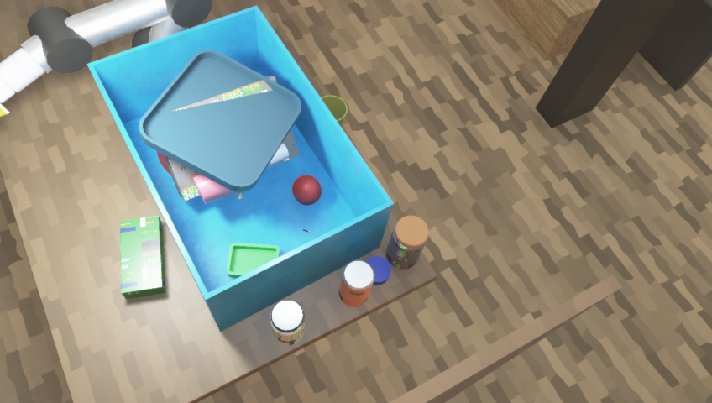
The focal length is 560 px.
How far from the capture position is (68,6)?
1564 millimetres

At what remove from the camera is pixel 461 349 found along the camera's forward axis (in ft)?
6.910

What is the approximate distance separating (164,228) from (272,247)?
0.252 meters

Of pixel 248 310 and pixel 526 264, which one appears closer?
pixel 248 310

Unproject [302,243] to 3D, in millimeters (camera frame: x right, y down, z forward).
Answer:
(-123, 95, 1296)

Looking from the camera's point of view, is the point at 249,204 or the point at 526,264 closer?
the point at 249,204

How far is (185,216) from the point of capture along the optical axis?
1300 millimetres

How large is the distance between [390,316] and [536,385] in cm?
58.4

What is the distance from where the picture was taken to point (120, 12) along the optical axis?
123.7cm

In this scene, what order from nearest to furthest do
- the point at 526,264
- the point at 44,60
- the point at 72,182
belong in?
1. the point at 44,60
2. the point at 72,182
3. the point at 526,264

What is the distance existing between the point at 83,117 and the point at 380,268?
0.827 meters

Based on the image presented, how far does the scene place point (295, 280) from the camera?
3.873 ft

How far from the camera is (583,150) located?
8.495 feet

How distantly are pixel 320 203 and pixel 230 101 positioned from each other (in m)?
0.314

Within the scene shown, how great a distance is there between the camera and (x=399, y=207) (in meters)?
2.361

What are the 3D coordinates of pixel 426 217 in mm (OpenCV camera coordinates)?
(296, 65, 2353)

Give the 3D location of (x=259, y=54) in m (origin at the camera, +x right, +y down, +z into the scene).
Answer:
(-0.251, -0.379, 1.460)

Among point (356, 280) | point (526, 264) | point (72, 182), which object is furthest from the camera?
point (526, 264)

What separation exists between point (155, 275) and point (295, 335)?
12.91 inches

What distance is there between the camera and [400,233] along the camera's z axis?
46.57 inches

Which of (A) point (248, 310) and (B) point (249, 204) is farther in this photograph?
(B) point (249, 204)

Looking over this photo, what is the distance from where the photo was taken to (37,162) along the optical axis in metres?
1.332

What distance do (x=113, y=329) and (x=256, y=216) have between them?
38.5cm
